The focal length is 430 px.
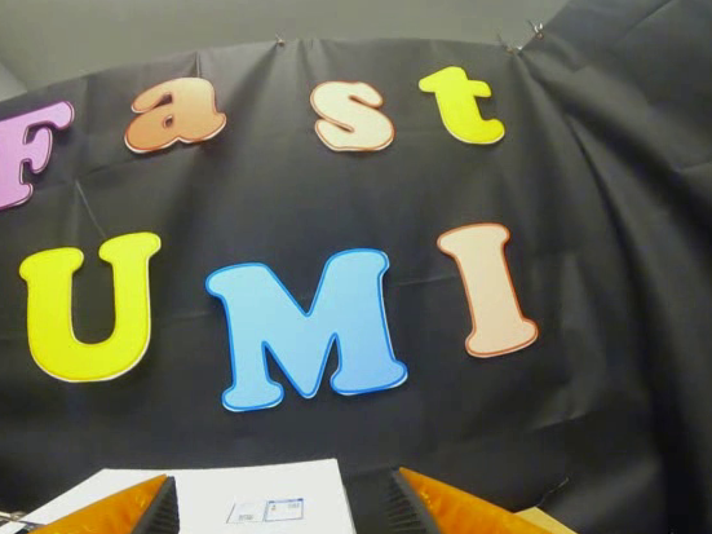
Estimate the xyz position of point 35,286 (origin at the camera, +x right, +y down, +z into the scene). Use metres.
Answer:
(-0.627, 0.029, 0.639)

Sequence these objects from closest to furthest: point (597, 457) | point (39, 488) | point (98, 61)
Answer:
point (39, 488), point (597, 457), point (98, 61)

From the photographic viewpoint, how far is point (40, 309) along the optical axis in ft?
2.061

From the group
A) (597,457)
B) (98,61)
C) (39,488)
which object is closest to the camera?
(39,488)

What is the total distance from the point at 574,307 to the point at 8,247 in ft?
4.030

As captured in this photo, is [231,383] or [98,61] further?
[98,61]

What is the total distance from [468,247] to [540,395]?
0.378 m

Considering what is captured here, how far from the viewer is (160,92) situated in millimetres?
822

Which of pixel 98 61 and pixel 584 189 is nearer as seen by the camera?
pixel 584 189

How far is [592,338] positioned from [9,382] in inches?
48.08

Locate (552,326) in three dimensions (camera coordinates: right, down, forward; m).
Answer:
(0.428, 0.132, 0.815)

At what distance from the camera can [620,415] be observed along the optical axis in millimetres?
729

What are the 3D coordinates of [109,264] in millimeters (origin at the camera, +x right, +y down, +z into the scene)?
(-468, -15, 690)

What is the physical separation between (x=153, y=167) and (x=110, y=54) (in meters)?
1.750

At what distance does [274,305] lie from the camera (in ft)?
2.410

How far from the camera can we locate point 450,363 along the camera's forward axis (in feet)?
2.504

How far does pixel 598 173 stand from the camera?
2.764ft

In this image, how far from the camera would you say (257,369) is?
69.4 centimetres

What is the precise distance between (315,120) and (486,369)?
68.9 cm

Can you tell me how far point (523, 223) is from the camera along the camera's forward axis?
87.8 centimetres

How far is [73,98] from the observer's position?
780mm

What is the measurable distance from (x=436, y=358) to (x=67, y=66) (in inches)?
99.52

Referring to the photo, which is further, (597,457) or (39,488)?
(597,457)
